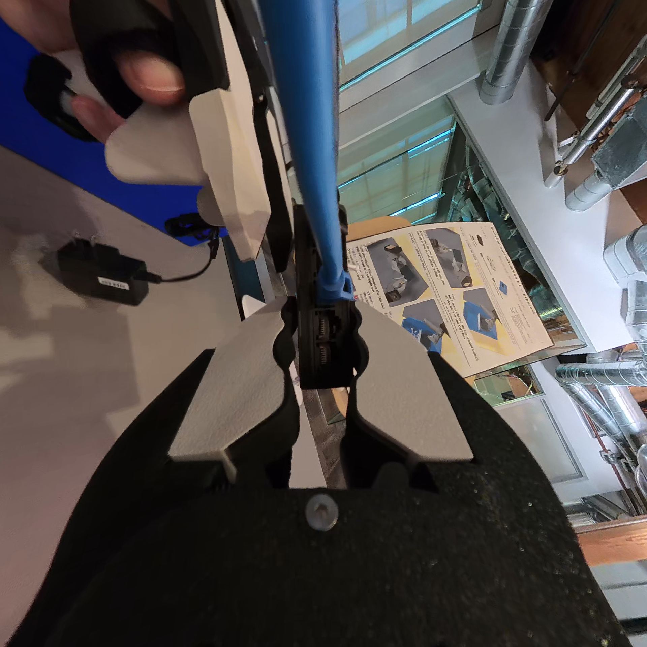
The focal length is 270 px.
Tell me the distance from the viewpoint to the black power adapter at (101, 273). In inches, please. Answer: About 8.7 in
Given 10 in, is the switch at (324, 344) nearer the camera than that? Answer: Yep
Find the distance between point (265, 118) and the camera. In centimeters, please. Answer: About 14.4 cm
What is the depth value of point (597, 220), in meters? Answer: About 2.355 m
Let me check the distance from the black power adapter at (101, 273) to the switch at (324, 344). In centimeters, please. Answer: About 21.6 cm
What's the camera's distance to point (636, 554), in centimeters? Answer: About 197.3 cm
